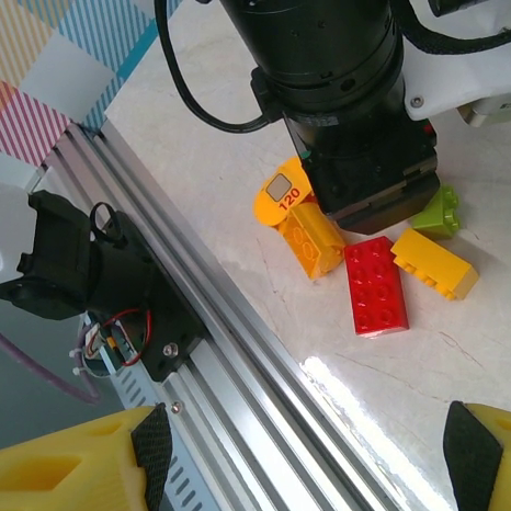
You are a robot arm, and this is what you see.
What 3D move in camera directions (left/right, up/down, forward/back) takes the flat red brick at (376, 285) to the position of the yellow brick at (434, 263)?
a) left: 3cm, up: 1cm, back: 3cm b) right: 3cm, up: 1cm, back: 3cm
b) right: 3cm, up: 1cm, back: 3cm
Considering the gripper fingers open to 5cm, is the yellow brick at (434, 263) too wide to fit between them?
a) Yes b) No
b) No
